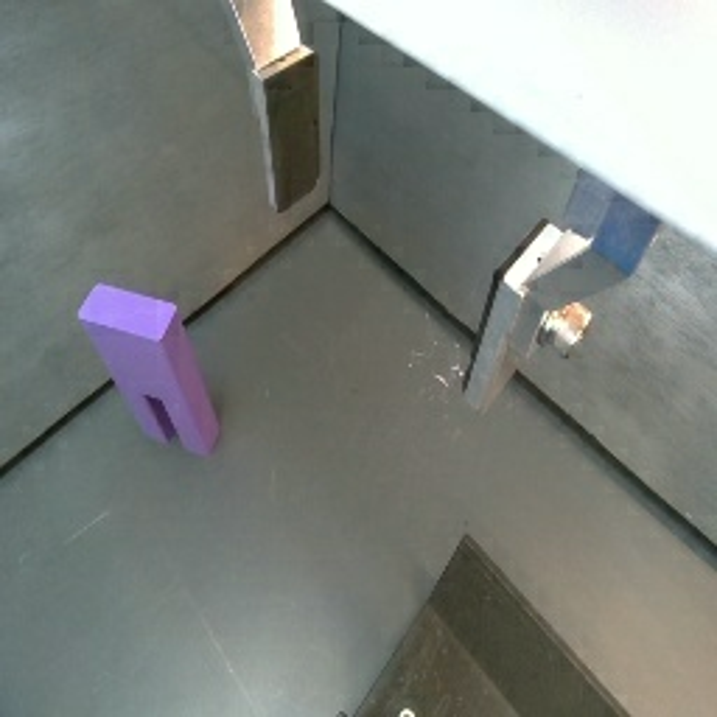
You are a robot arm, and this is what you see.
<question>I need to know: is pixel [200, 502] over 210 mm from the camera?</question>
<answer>Yep</answer>
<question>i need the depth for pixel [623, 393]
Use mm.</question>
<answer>302 mm</answer>
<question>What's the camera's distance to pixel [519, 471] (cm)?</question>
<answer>30.9 cm</answer>
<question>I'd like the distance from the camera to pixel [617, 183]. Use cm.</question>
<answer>6.6 cm</answer>
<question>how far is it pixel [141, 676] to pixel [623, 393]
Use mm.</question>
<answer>336 mm</answer>
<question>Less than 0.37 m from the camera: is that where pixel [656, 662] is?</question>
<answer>Yep</answer>
